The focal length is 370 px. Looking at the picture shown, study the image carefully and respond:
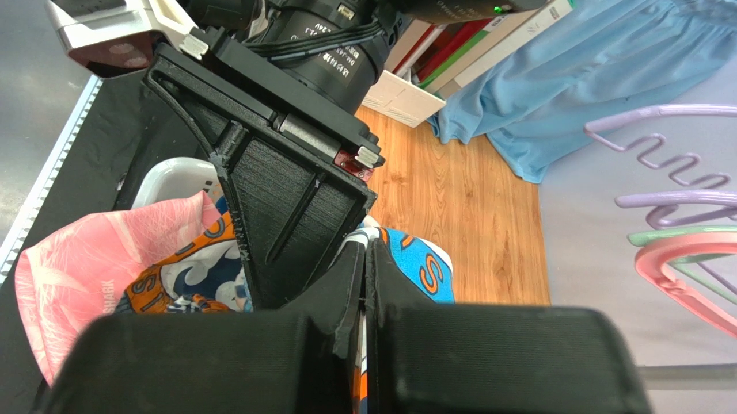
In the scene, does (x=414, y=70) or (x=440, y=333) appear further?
(x=414, y=70)

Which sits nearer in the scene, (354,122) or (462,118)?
(354,122)

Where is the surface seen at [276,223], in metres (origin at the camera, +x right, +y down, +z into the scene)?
(-0.036, 0.007, 0.153)

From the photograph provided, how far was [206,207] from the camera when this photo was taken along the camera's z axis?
349 millimetres

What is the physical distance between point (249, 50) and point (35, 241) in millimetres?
346

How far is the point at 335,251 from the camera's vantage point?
6.27 inches

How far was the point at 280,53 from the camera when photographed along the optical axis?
0.156 m

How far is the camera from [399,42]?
541 mm

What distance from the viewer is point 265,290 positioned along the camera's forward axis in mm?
157

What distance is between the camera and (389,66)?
0.580 meters

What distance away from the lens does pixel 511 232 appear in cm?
78.2

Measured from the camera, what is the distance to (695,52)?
61.4 centimetres

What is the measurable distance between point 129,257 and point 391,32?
10.05 inches

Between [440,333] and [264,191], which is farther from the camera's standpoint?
[264,191]

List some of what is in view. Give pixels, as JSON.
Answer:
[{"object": "cloth", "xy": [420, 271]}]

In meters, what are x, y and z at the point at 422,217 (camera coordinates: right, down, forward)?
(0.104, 0.020, 0.651)

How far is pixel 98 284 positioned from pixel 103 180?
172 millimetres

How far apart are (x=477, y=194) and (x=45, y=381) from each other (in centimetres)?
69.3
